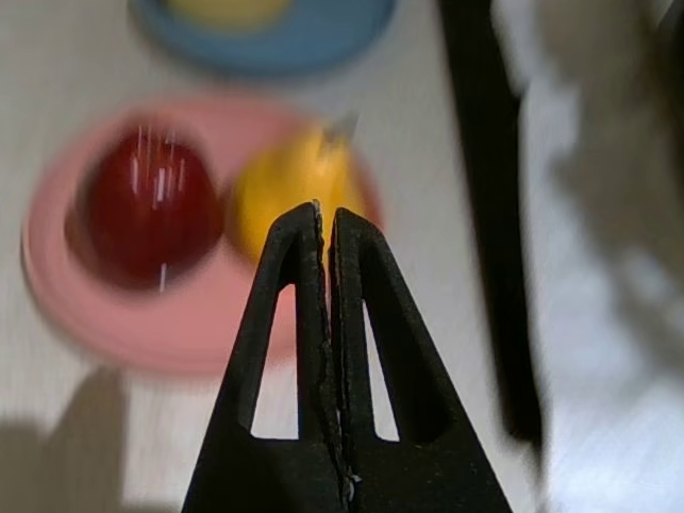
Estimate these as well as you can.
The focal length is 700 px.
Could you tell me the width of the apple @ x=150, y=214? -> The apple @ x=150, y=214 is roughly 72 mm across.
